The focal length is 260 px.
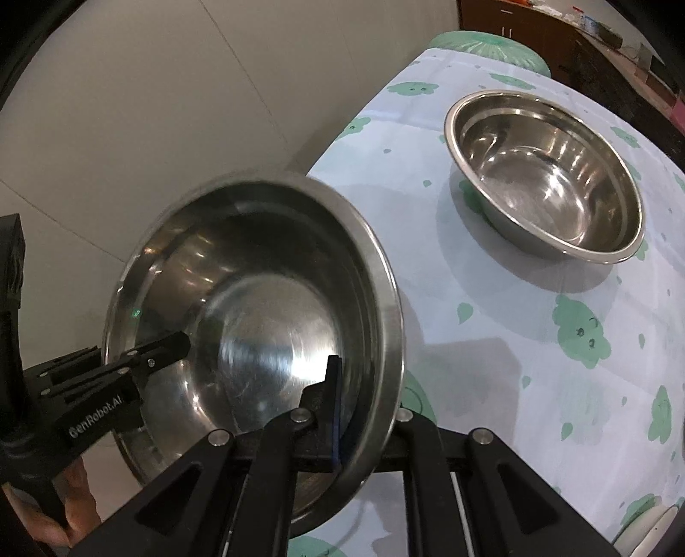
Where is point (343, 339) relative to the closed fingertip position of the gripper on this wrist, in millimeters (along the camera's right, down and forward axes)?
(-2, -12, 9)

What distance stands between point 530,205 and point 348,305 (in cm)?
17.6

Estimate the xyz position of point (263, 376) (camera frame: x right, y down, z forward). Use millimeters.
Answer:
(-50, 50, 149)

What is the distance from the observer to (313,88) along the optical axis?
47.7cm

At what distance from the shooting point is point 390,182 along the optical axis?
0.21 metres

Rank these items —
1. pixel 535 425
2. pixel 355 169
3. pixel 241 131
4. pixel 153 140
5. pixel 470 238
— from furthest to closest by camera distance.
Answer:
1. pixel 241 131
2. pixel 153 140
3. pixel 355 169
4. pixel 470 238
5. pixel 535 425

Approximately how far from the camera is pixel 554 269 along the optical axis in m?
0.15

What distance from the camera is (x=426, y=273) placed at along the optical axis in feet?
0.58

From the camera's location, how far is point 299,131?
518 millimetres

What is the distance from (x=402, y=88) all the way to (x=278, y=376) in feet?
1.16

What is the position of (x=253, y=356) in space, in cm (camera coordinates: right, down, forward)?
(-5.7, 3.9, 15.3)

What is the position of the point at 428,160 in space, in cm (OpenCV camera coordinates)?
(7.5, -12.1, 20.9)

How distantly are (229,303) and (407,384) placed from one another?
0.419 ft

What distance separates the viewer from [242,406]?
0.15 m

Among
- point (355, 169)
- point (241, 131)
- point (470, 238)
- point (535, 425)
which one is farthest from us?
point (241, 131)

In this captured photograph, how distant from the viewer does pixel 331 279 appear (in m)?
0.14

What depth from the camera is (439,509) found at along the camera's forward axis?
4.1 cm

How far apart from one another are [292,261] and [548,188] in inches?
8.95

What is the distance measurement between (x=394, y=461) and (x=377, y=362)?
33 mm

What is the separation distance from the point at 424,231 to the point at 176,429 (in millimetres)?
226

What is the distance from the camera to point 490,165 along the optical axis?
0.19m

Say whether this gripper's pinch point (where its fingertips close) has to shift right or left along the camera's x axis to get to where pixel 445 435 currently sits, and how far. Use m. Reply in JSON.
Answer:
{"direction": "right", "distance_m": 0.031}

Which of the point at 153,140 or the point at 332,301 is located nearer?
the point at 332,301

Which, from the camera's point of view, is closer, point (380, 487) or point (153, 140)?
point (380, 487)

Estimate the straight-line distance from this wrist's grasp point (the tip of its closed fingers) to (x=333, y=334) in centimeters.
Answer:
2.1

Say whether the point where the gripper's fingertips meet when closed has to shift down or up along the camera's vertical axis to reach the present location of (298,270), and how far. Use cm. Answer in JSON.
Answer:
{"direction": "up", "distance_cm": 5.0}

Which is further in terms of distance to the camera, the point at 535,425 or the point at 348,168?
the point at 348,168
